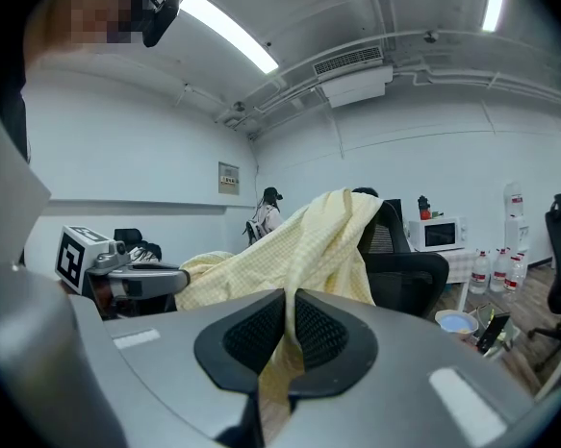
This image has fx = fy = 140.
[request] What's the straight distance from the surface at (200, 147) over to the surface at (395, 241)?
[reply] It comes to 268.0 cm.
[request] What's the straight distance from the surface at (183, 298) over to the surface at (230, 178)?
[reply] It comes to 269.0 cm.
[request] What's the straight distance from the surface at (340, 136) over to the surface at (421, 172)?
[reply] It comes to 135.3 cm.
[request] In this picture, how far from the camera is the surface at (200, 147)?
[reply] Estimated at 204.3 cm.
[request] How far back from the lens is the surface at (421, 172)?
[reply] Depth: 141.4 cm.
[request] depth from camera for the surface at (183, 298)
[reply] Estimated at 15.9 cm.
